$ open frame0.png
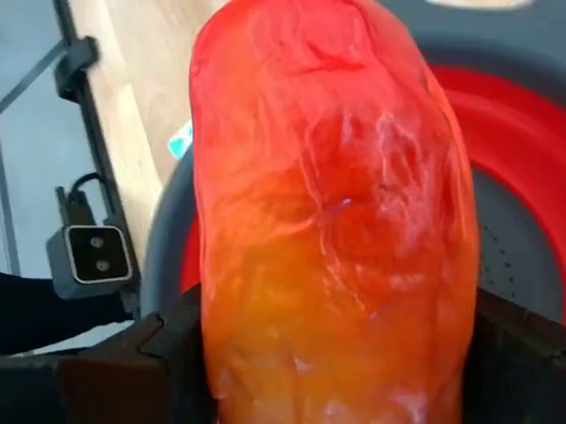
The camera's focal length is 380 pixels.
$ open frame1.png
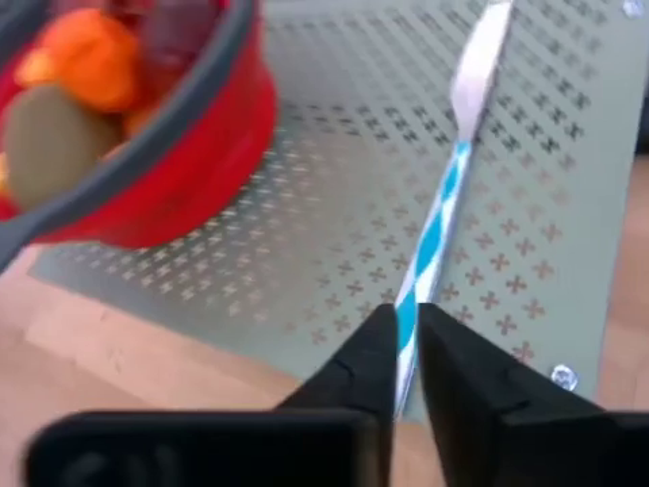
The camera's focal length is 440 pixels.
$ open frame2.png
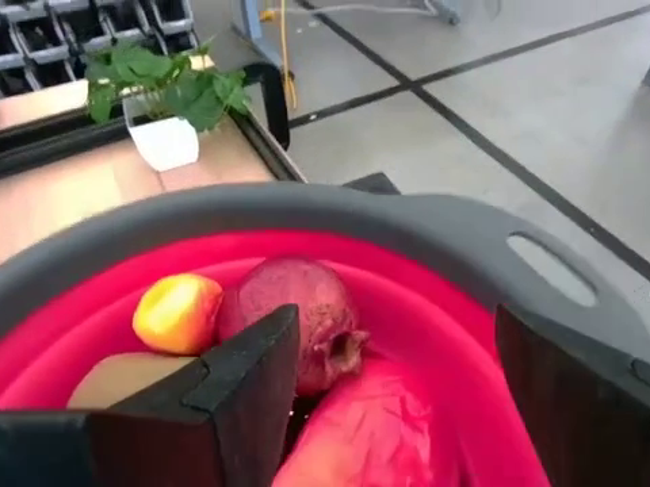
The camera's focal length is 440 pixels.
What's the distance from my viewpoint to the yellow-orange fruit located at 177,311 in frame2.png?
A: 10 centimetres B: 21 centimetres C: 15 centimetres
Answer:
C
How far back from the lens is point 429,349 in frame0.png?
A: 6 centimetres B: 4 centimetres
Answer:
A
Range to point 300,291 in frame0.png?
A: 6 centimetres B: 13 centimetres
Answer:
A
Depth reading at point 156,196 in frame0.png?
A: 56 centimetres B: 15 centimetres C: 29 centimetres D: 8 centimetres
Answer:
C
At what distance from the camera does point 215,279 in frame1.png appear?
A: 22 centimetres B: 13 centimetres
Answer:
A
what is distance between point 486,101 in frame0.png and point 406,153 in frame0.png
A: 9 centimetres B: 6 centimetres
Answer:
A
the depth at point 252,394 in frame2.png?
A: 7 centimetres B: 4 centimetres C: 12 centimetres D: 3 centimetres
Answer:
A
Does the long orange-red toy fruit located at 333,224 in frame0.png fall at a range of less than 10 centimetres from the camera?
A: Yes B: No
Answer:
A
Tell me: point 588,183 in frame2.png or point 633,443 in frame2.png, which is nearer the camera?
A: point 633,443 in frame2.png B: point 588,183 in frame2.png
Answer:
A
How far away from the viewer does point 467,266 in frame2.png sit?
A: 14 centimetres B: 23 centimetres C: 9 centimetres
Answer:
A
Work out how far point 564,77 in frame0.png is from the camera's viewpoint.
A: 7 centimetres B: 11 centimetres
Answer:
B
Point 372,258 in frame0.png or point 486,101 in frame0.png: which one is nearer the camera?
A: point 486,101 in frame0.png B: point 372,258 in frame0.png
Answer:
B
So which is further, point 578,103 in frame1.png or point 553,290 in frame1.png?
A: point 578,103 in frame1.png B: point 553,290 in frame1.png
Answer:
A
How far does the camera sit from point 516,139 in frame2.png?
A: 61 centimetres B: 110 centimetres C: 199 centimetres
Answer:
C
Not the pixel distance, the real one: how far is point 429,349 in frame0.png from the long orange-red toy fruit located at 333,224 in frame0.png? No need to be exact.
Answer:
3 centimetres
